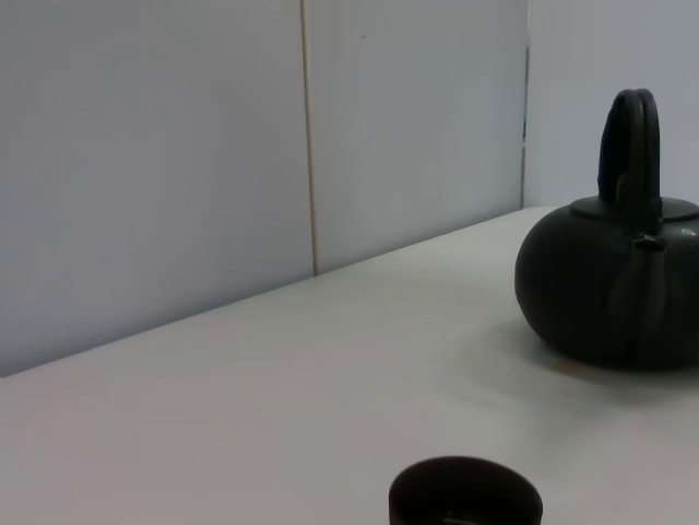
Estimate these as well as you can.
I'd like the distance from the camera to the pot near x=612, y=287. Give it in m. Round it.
0.36
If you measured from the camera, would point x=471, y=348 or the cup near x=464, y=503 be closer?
cup near x=464, y=503
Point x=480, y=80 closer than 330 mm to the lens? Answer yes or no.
no
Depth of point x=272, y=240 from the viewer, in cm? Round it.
58
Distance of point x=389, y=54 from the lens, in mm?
666
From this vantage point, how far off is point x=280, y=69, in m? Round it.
0.56
